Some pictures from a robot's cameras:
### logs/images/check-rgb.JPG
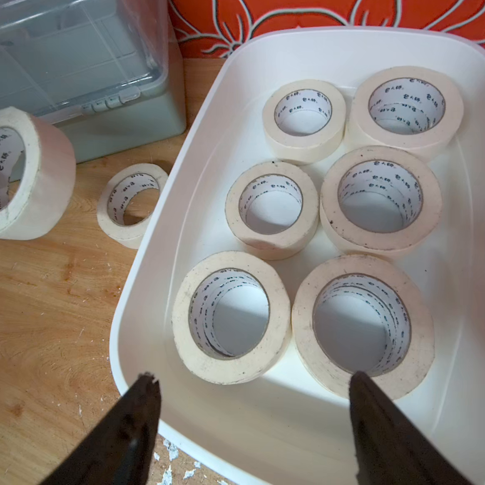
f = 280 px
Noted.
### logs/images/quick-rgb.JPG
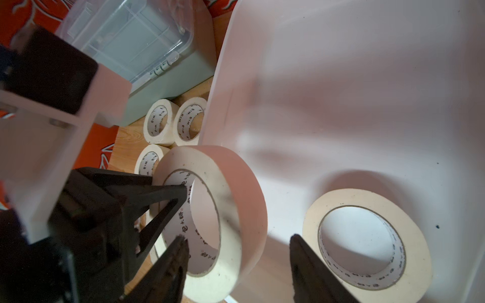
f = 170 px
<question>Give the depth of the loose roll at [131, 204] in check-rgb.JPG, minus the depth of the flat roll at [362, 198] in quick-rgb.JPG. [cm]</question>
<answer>24.1 cm</answer>
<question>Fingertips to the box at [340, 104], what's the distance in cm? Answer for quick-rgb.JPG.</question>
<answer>26.3 cm</answer>
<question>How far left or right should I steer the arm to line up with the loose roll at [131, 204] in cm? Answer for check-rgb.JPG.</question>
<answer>left: 19.5 cm</answer>
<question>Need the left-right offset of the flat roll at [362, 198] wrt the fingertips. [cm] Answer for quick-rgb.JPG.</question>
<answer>right: 14.5 cm</answer>
